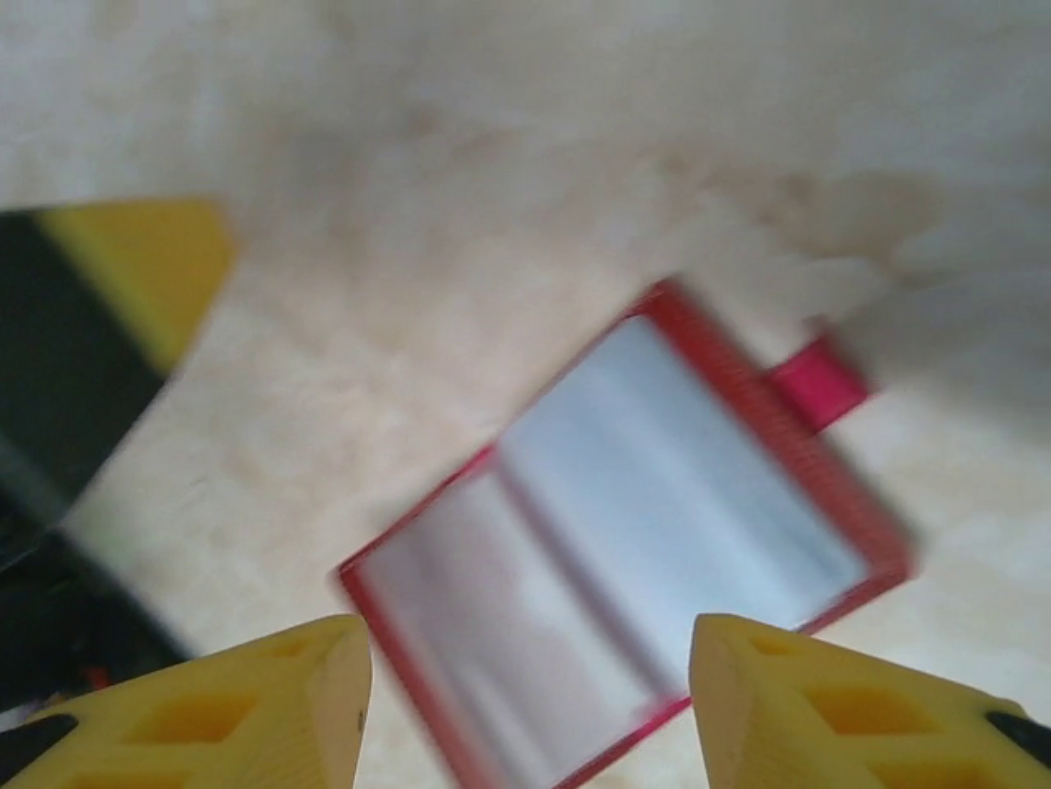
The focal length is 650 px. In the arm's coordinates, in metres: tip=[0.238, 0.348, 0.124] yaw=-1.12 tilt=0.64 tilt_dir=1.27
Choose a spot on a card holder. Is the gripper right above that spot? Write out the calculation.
Card holder: pixel (633, 543)
Going straight down, the gripper lands at: (710, 508)
Gap right in the picture ≈ -0.024 m
Gap up in the picture ≈ -0.014 m
Picture right, in the arm's axes = (cos(yaw), sin(yaw)) = (cos(-1.12), sin(-1.12)) = (0.436, -0.900)
Picture up, in the arm's axes = (-sin(yaw), cos(yaw)) = (0.900, 0.436)
Move = gap right × picture right + gap up × picture up = -0.024 × (0.436, -0.900) + (-0.014) × (0.900, 0.436) = (-0.023, 0.015) m
New position = tip + move = (0.238, 0.348) + (-0.023, 0.015) = (0.215, 0.363) m
Distance to move = √((-0.023)² + 0.015²) = 0.027 m
Lined up (within 0.02 m)? 0.027 ≥ 0.02, so no
